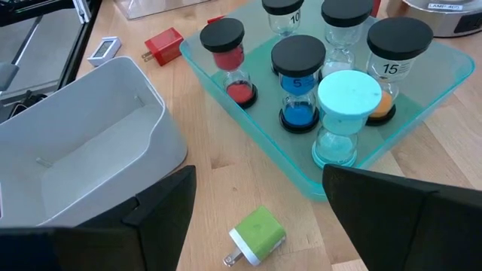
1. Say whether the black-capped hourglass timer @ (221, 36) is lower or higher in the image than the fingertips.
In the image, the black-capped hourglass timer @ (221, 36) appears higher than the fingertips.
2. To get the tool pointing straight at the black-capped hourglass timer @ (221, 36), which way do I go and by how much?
Adjust 2.9 centimetres left and 6.2 centimetres up.
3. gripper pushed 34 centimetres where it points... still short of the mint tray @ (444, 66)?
no
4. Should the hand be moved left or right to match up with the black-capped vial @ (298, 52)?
Right, I think.
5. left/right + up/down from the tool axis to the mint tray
I'd say 18.2 centimetres right and 3.6 centimetres up.
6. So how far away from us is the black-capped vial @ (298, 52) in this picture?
The depth is 21.0 centimetres.
